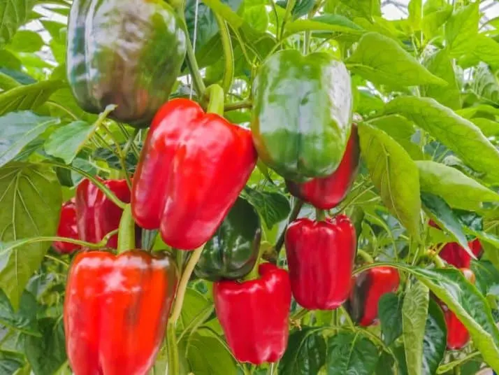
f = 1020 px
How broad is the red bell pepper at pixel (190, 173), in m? Looks like 0.078 m.
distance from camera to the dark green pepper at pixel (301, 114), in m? About 0.774 m from the camera.
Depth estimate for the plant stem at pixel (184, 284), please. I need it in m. The camera is 0.824 m from the plant stem at pixel (184, 284).
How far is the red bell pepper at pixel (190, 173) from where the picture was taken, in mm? It's roughly 749 mm from the lens.
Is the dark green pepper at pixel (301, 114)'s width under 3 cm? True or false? false
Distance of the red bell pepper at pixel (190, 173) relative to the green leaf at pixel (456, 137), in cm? Straight line: 24.5 cm.
